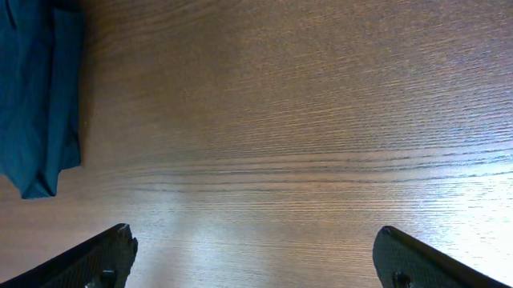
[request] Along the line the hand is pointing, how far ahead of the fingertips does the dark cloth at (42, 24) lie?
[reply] 21 cm
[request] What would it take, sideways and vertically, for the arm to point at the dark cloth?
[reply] 21 cm left, then 7 cm up
